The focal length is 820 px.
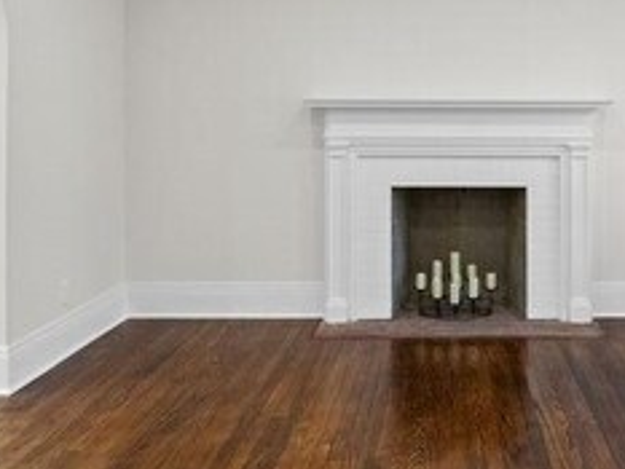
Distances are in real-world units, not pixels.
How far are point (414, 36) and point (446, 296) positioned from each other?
69.5 inches

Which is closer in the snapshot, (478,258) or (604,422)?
(604,422)

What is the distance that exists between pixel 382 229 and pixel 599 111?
5.30ft

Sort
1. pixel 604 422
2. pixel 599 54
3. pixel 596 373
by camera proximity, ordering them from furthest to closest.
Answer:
pixel 599 54 > pixel 596 373 > pixel 604 422

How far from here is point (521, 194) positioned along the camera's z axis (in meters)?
5.37

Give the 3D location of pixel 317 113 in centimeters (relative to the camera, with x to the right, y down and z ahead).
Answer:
(5, -81, 543)

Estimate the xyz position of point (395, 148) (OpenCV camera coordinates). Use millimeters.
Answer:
(548, -560, 5265)

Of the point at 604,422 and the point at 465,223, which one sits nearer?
the point at 604,422

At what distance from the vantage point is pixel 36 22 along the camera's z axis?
440 centimetres

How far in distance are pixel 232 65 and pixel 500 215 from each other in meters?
2.07

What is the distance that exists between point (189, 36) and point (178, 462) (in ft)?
9.72

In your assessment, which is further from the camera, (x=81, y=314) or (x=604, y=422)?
(x=81, y=314)

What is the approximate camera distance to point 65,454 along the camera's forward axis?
3623 millimetres

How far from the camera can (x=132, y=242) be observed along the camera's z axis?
573cm

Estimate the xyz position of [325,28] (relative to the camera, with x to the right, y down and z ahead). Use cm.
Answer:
(10, -136, 534)

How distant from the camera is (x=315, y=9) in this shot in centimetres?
533

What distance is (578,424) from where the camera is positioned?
3587 mm

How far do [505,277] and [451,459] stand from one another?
2.52 meters

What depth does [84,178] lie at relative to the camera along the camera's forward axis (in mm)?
5078

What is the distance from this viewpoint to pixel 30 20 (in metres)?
4.35

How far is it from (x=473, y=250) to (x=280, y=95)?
1.68 meters

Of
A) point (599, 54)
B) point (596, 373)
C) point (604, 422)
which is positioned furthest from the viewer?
point (599, 54)

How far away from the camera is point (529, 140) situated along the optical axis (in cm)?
512
